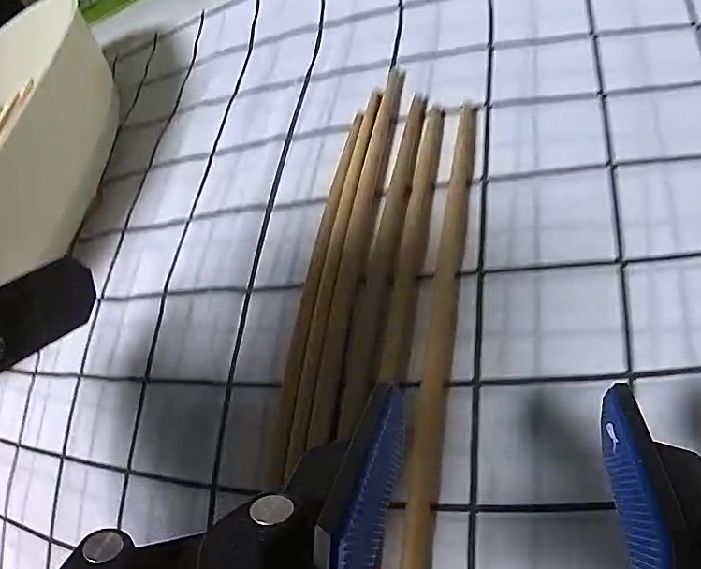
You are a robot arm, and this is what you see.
what depth is point (635, 245) at -> 170 mm
Point (324, 88) is less than 180 mm from camera, true? Reply YES or NO. -> NO
Taking 200 mm as the threshold, is point (673, 246) beyond it from the camera? Reply YES or NO. -> NO
If I'm looking through this camera, how far away is point (383, 105)? -> 243 mm
What is the depth value of point (132, 236)? -> 282 mm
